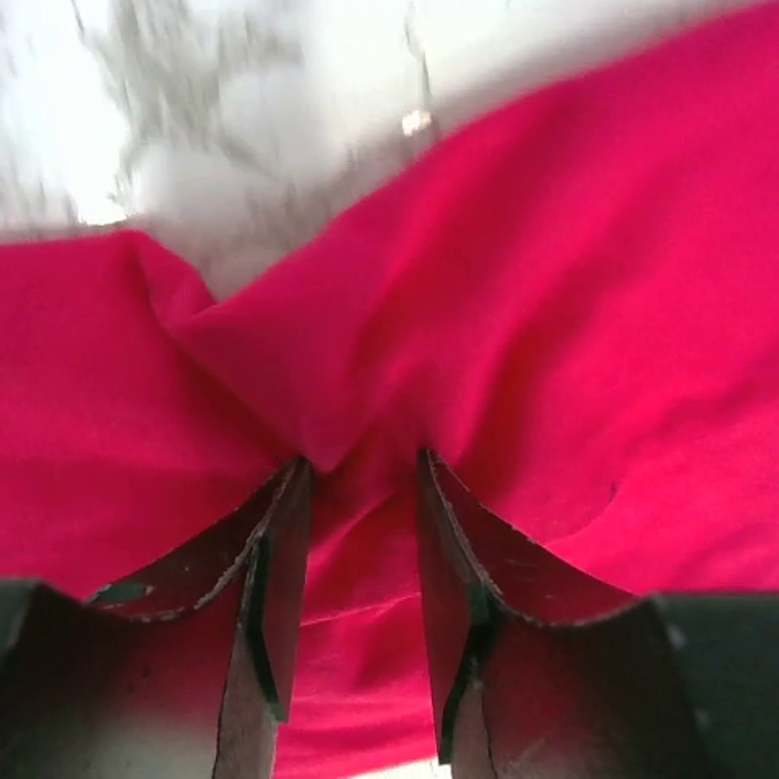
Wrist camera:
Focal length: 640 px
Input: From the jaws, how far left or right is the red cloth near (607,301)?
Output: 0.052 m right to line up with the red cloth near (607,301).
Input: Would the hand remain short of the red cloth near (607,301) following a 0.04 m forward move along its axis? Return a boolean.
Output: False
